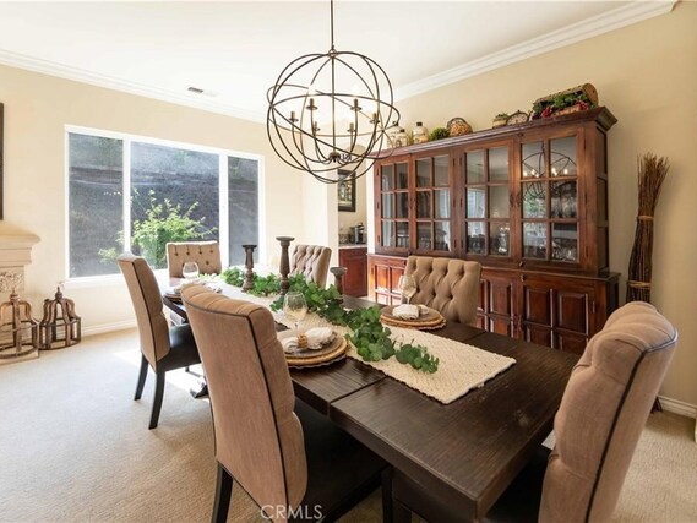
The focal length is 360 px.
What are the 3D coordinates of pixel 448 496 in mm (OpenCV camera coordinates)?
(216, 504, 776)

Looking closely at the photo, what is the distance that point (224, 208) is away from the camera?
16.6ft

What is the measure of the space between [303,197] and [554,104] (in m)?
3.82

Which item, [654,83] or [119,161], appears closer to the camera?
[654,83]

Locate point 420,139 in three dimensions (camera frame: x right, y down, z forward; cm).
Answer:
(70, -119, 353)

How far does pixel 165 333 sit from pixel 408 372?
5.26 feet

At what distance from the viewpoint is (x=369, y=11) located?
2.64 metres

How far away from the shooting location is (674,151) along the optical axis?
2.43 metres

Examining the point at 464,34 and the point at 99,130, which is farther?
the point at 99,130

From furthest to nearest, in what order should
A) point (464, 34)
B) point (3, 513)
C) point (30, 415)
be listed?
point (464, 34) > point (30, 415) > point (3, 513)

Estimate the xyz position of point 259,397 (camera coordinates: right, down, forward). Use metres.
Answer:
(-0.24, 0.37, 0.99)

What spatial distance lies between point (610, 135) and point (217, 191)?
14.6 ft

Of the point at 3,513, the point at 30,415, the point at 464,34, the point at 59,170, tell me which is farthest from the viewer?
the point at 59,170

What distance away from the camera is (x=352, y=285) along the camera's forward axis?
591 centimetres

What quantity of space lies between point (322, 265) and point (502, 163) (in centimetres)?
168

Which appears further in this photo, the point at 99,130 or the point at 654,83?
the point at 99,130

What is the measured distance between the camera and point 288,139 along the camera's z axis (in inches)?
223

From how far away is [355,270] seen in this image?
5.97 m

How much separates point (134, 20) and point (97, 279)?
2694 millimetres

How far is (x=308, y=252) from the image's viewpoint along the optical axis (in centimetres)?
326

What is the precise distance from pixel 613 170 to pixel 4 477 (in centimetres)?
420

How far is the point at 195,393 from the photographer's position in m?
2.66

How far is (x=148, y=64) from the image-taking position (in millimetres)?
3552
